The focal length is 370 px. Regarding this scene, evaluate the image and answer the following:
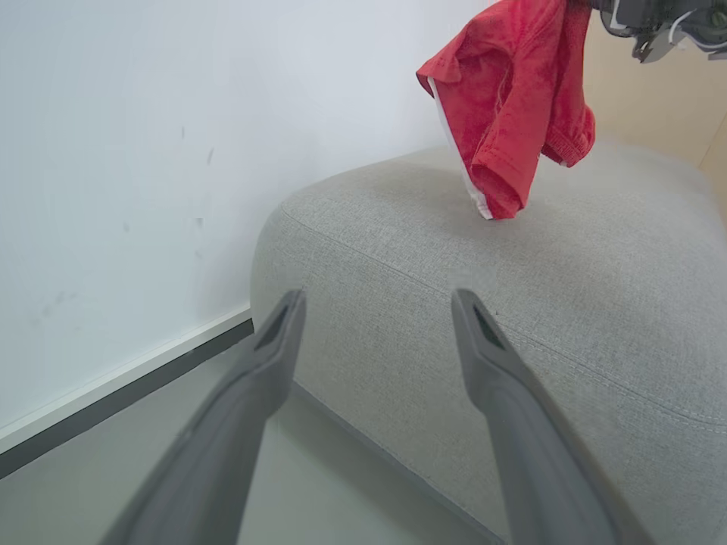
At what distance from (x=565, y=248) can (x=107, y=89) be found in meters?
0.508

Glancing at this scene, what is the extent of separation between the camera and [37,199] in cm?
37.3

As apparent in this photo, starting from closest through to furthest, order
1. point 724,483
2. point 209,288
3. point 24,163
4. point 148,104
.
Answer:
point 724,483, point 24,163, point 148,104, point 209,288

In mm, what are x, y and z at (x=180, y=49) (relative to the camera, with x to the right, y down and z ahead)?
(-208, -255, 425)

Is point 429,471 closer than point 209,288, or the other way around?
point 429,471

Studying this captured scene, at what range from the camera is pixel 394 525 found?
0.446 m

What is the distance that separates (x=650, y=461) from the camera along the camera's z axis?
256 millimetres

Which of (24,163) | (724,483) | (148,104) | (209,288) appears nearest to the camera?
(724,483)

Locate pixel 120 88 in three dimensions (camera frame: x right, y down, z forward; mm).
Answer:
(-257, -196, 394)

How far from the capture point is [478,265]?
354 millimetres

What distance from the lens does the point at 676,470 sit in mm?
249

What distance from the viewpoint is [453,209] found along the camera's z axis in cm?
43.4

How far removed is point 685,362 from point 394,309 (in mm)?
247

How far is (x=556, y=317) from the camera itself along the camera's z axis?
310 millimetres

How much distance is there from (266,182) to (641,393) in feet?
1.811

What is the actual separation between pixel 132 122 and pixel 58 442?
0.424 metres

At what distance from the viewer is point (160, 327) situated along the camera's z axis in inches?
21.51

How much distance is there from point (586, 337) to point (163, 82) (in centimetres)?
51.3

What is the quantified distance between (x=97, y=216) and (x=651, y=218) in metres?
0.694

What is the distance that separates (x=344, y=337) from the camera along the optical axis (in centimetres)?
39.5

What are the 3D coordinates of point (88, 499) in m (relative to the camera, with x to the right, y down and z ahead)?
(-0.332, 0.274, 0.425)

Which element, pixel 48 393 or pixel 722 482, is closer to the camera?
pixel 722 482

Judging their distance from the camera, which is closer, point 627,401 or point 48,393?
point 627,401
